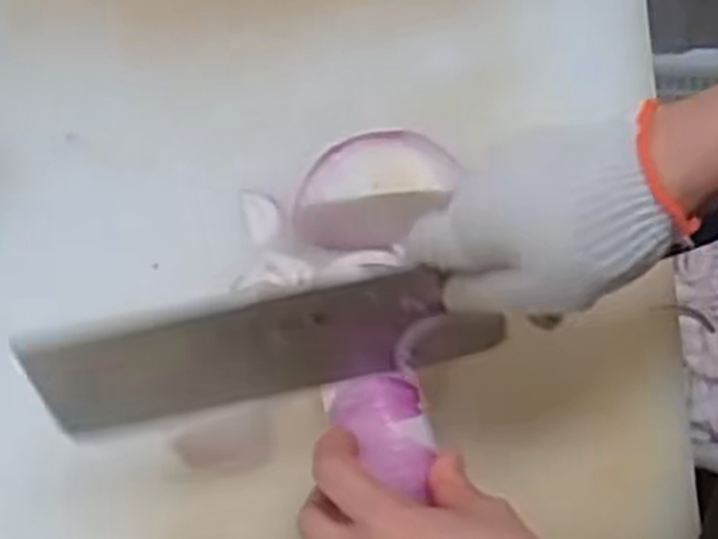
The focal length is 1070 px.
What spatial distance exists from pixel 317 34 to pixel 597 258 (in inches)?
12.85

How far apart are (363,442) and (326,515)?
4.6 cm

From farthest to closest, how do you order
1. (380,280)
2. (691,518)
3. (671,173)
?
1. (691,518)
2. (380,280)
3. (671,173)

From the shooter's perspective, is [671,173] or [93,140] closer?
[671,173]

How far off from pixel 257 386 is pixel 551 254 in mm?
157

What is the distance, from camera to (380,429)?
0.51 meters

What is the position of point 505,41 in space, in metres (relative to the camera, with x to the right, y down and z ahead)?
(0.091, -0.142, 0.657)

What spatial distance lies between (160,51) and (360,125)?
141 millimetres

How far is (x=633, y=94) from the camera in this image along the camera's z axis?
1.973 ft

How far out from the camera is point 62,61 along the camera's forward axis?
697 millimetres

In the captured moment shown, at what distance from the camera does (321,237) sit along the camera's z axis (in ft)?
1.98

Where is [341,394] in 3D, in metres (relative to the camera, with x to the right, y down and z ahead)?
(-0.008, 0.059, 0.516)

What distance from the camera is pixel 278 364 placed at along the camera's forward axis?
0.49 m

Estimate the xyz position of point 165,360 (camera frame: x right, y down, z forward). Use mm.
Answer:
(-81, 38, 471)

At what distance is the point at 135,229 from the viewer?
0.65m

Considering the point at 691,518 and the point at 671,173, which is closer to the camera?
the point at 671,173

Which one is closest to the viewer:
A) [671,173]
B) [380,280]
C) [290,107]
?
[671,173]

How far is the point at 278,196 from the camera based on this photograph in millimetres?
635

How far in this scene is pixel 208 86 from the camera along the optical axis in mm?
677

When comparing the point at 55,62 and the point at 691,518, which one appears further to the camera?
the point at 55,62

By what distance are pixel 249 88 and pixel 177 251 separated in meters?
0.11

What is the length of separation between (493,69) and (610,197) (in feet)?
0.81

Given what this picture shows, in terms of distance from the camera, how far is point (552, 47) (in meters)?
0.64
